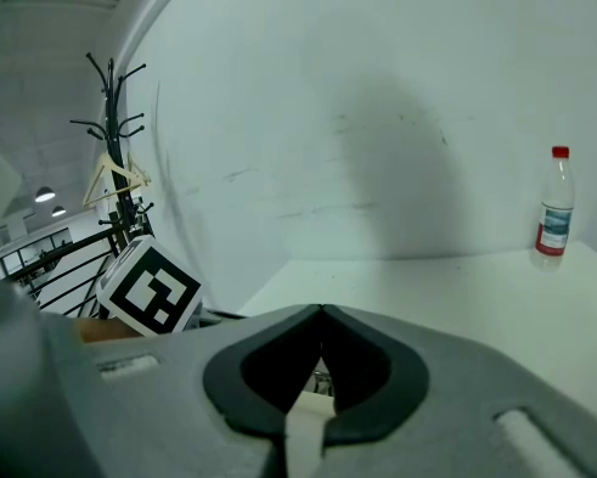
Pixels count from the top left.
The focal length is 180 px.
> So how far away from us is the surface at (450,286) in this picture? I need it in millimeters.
275 mm
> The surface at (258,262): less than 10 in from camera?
No
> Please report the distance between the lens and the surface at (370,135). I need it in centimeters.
33.1 cm
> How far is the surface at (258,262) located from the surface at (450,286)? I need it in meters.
0.570 m
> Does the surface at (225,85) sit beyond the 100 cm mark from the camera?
No
